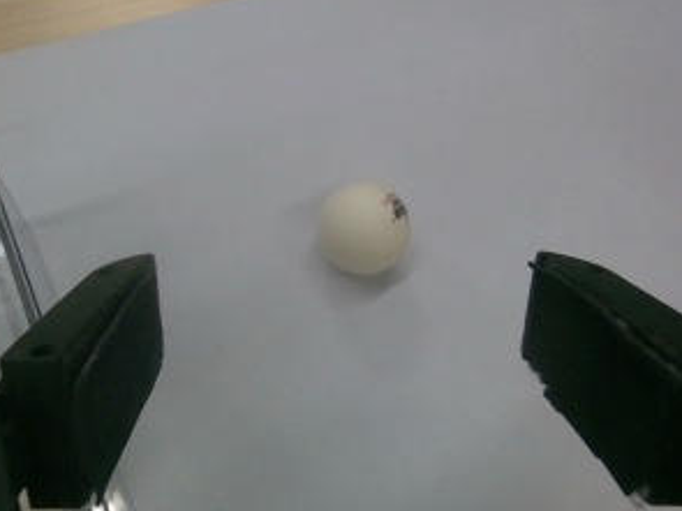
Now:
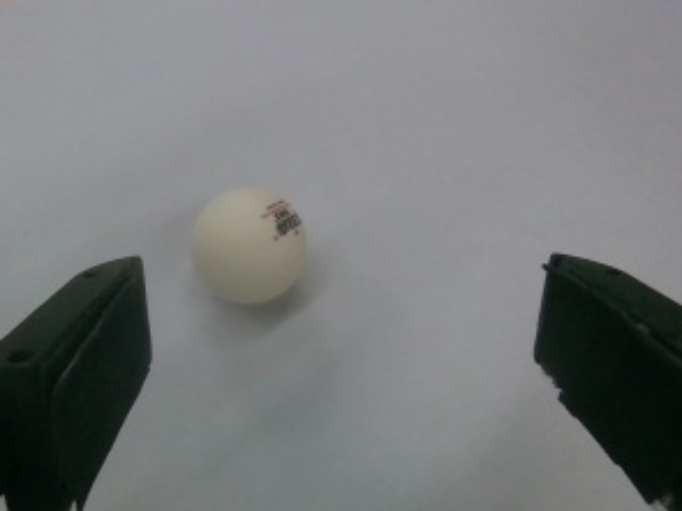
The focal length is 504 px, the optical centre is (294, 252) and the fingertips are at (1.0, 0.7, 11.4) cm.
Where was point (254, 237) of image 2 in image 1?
[376, 218]
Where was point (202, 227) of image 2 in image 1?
[329, 210]
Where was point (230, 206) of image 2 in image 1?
[355, 193]
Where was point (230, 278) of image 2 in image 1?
[347, 252]
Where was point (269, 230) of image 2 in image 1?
[388, 213]
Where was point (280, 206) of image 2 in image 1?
[394, 197]
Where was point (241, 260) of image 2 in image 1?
[365, 235]
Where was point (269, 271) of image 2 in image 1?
[382, 248]
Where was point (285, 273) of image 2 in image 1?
[393, 251]
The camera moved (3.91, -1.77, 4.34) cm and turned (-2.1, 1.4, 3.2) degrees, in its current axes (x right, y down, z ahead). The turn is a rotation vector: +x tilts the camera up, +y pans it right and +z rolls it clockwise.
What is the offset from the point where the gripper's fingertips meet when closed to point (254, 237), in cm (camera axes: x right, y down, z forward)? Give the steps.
Same point in image 1: (376, 218)
Lens distortion: small
Without the rotation = (376, 218) rotated by (2.1, -1.4, -3.2) degrees = (361, 195)
Disparity in x = 361 − 254 = 107 px
Pixels from centre = 361 − 294 = 67 px
Depth = (focal length × move right − pixels from centre × move ahead) ÷ disparity = (504 × 3.91 − 67 × 4.34) ÷ 107 = (1970.64 − 290.78) ÷ 107 = 1679.86 ÷ 107 = 15.7 cm
Right of the camera = (x − centre x) × depth ÷ focal length = (254 − 294) × 15.7 ÷ 504 = -1.2 cm
Down from the camera = (y − centre y) × depth ÷ focal length = (237 − 252) × 15.7 ÷ 504 = -0.5 cm
From the fingertips = (right, down, depth) − fingertips = (-1.2, -0.5, 15.7) − (1.0, 0.7, 11.4) = (-2.2, -1.2, 4.3) cm
Between the fingers? no
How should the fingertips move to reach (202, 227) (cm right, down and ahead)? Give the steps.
Same point in image 1: (329, 210)
Lens distortion: small
Without the rotation = (329, 210) rotated by (2.1, -1.4, -3.2) degrees = (314, 190)
Disparity in x = 314 − 202 = 112 px
Pixels from centre = 314 − 294 = 20 px
Depth = (focal length × move right − pixels from centre × move ahead) ÷ disparity = (504 × 3.91 − 20 × 4.34) ÷ 112 = (1970.64 − 86.8) ÷ 112 = 1883.84 ÷ 112 = 16.8 cm
Right of the camera = (x − centre x) × depth ÷ focal length = (202 − 294) × 16.8 ÷ 504 = -3.1 cm
Down from the camera = (y − centre y) × depth ÷ focal length = (227 − 252) × 16.8 ÷ 504 = -0.8 cm
From the fingertips = (right, down, depth) − fingertips = (-3.1, -0.8, 16.8) − (1.0, 0.7, 11.4) = (-4.1, -1.5, 5.4) cm
Between the fingers? no
